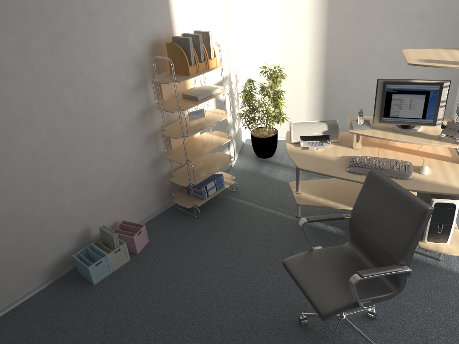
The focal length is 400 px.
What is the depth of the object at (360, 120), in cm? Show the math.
Edge pixels: (360, 108), (360, 130)
Physical size ≈ 17.7 cm
Size in the image = 130 - 108 = 22 px
Depth = focal length × physical size / size in the image = 400 × 17.7 / 22 = 321.8 cm
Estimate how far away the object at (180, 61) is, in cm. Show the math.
Edge pixels: (171, 42), (186, 75)
Physical size ≈ 31.7 cm
Size in the image = √((186 - 171)² + (75 - 42)²) = 36 px
Depth = focal length × physical size / size in the image = 400 × 31.7 / 36 = 352.2 cm
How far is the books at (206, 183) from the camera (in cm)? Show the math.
Edge pixels: (194, 191), (222, 174)
Physical size ≈ 34.2 cm
Size in the image = √((222 - 194)² + (191 - 174)²) = 33 px
Depth = focal length × physical size / size in the image = 400 × 34.2 / 33 = 414.5 cm
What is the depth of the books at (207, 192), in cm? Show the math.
Edge pixels: (194, 195), (225, 184)
Physical size ≈ 33.9 cm
Size in the image = √((225 - 194)² + (195 - 184)²) = 33 px
Depth = focal length × physical size / size in the image = 400 × 33.9 / 33 = 410.9 cm
